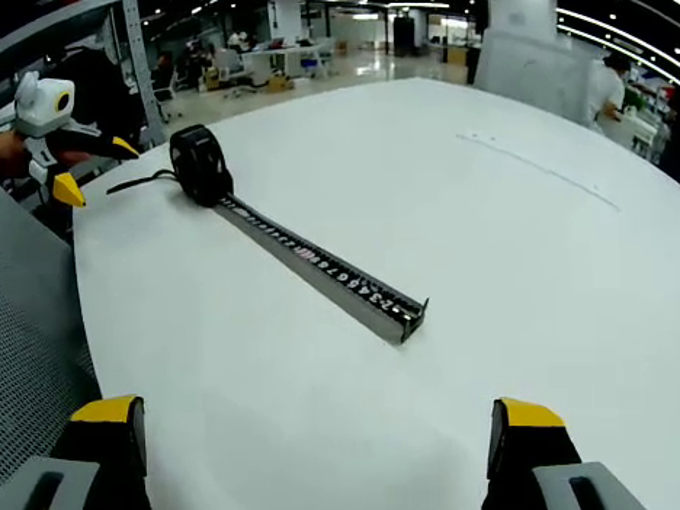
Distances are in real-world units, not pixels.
Input: What is the distance between point (74, 153) and point (547, 362), measured point to point?
Output: 53.7 centimeters
Input: Estimate the distance between the camera and point (336, 462).
Output: 12.7 centimeters
Input: Say which is nearer to the lens: point (195, 66) or point (74, 153).
Output: point (74, 153)
Input: depth of point (547, 362) relative to point (191, 430), how much more
Output: 2.2 centimeters
Input: camera to point (504, 260) distance pls
Output: 22.3 centimeters
Input: What's the z-distance of point (333, 451) from the camera?
Output: 13.1 centimeters
